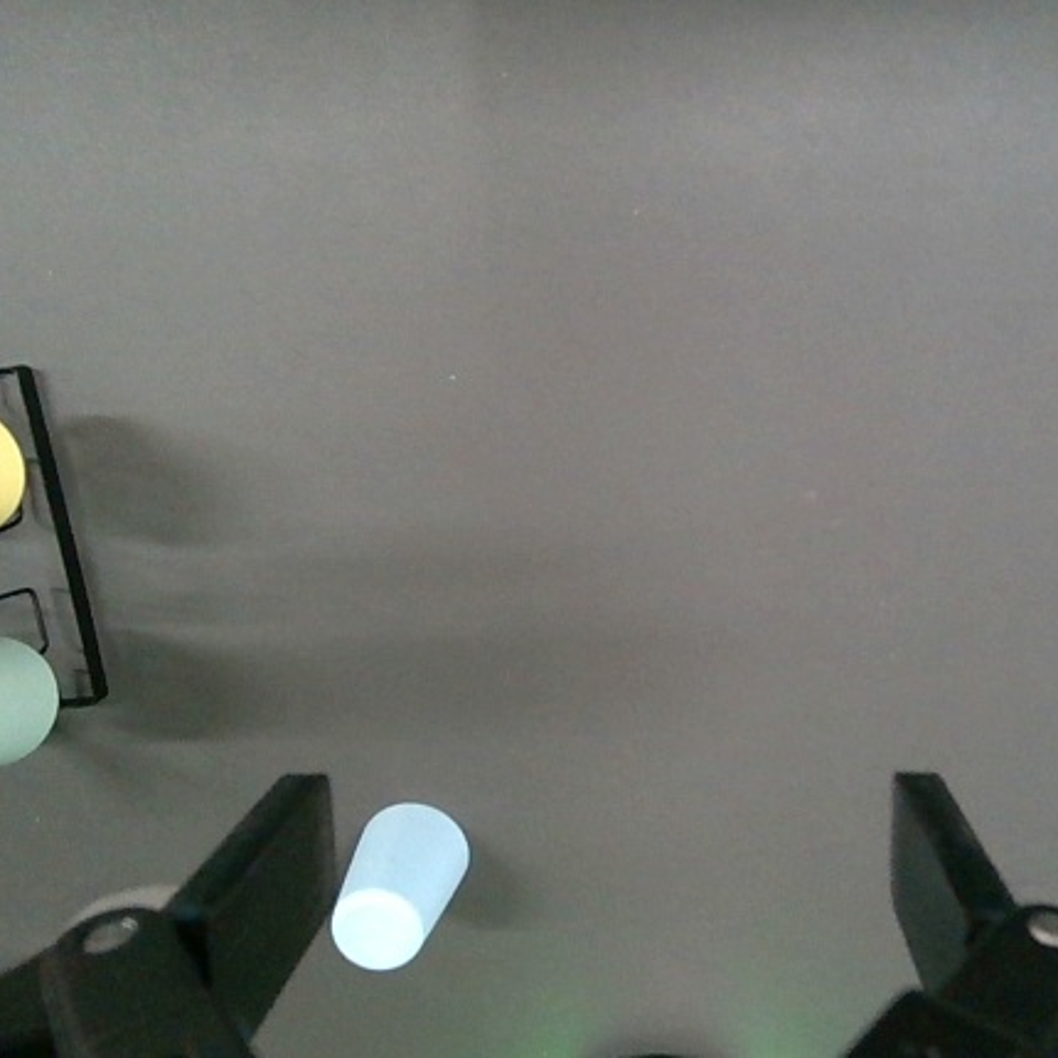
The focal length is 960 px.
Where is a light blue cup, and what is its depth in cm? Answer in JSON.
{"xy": [402, 886], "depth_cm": 57.2}
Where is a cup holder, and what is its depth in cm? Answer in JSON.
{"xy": [62, 542], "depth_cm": 61.3}
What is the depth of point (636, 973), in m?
0.677
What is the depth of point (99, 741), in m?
0.646
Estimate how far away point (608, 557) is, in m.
0.608
